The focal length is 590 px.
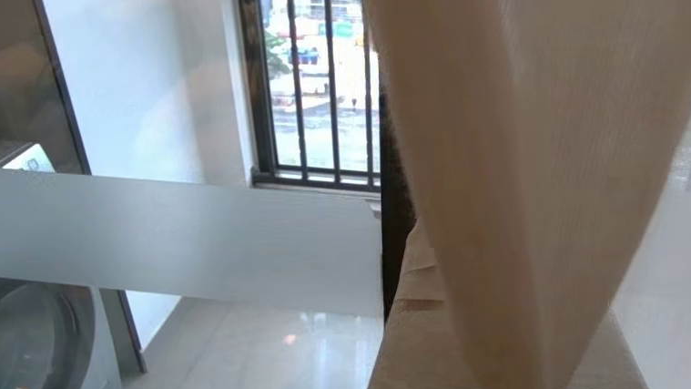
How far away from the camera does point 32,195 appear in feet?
1.187

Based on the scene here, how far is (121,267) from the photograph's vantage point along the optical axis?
14.17 inches

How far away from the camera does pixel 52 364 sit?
1.450 metres

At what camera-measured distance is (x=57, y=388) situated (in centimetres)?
145.7
